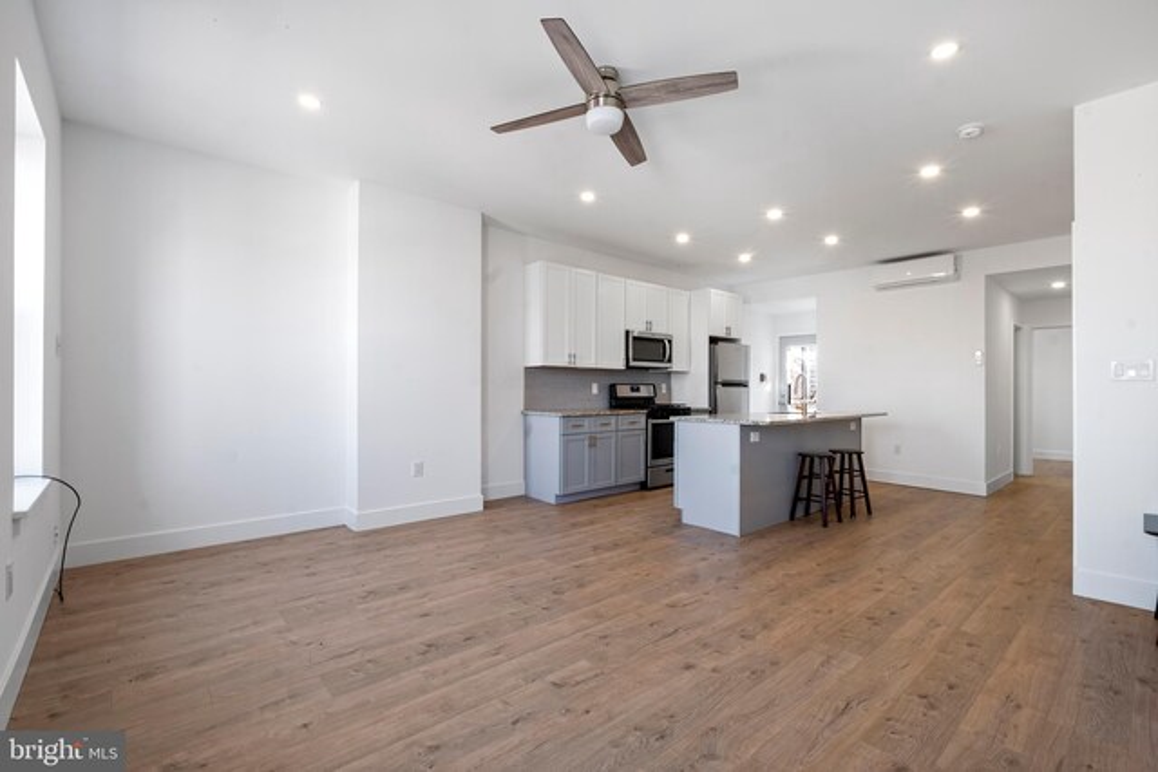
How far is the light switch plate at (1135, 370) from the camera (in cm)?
275.1
